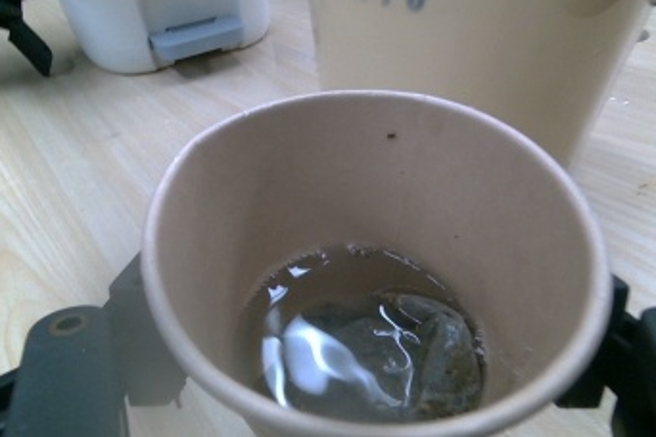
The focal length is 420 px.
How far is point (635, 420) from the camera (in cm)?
6.3
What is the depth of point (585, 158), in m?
0.22
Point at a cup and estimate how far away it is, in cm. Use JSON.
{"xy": [392, 169], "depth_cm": 11.7}
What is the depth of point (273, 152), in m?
0.10
